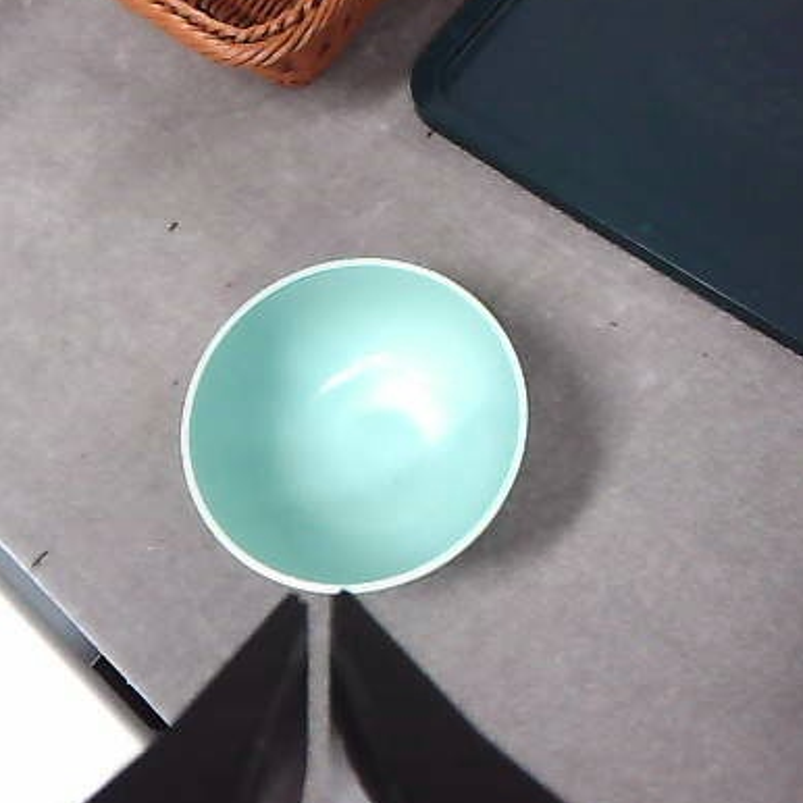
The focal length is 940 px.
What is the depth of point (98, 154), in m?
0.453
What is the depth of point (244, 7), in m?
0.451
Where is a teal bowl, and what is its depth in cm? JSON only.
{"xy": [356, 423], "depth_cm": 37.5}
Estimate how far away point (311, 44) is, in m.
0.403
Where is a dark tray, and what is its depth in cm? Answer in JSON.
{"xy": [735, 132], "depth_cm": 37.3}
